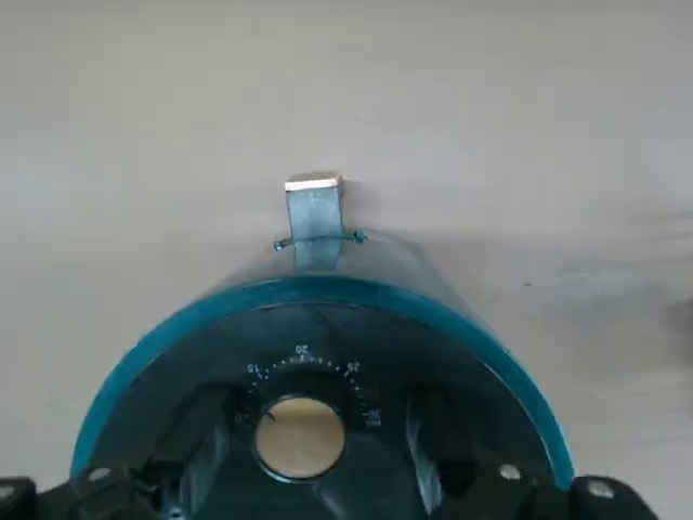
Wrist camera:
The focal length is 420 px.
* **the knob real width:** 3 cm.
